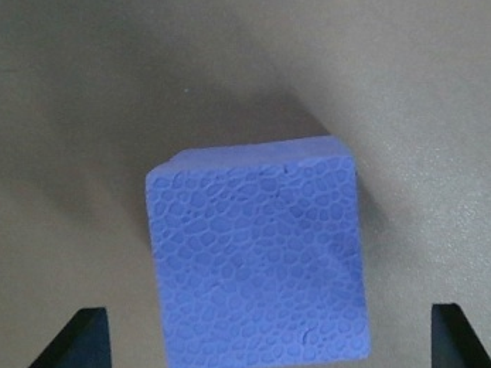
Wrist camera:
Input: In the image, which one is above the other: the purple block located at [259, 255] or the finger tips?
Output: The purple block located at [259, 255].
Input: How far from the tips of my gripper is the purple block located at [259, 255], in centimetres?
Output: 2.0 cm.
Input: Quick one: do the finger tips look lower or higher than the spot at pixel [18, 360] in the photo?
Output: Higher.
